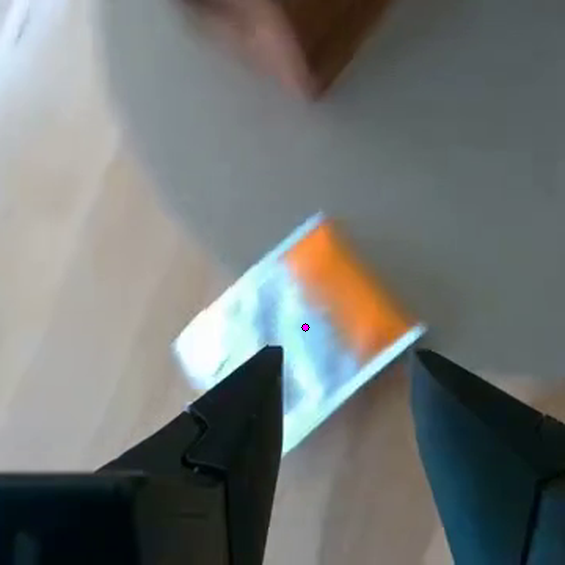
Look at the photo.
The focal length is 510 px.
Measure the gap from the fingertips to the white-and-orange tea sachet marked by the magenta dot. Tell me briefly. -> The white-and-orange tea sachet marked by the magenta dot lies roughly 9.5cm from the fingertips.
